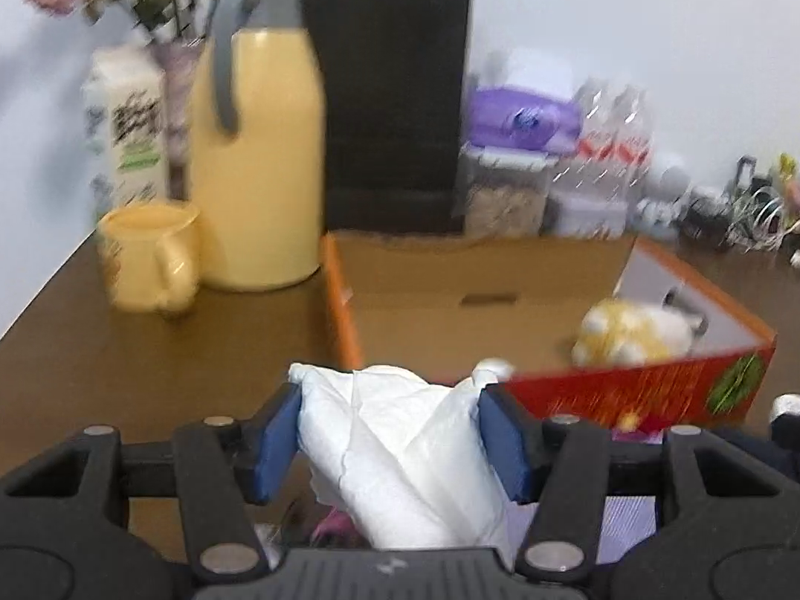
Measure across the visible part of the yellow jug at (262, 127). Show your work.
Actual span ≈ 12.9 cm
Endpoints: (190, 126), (324, 129)
Span in the image = √((324 - 190)² + (129 - 126)²) = 134 px
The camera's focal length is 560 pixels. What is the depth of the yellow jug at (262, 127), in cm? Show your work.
Distance = focal length × actual span / span in the image = 560 × 12.9 / 134 = 53.9 cm
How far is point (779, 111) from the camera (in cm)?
81.5
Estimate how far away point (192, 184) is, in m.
0.513
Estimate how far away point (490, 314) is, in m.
0.523
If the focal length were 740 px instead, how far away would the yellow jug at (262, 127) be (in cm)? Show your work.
Distance = focal length × actual span / span in the image = 740 × 12.9 / 134 = 71.2 cm
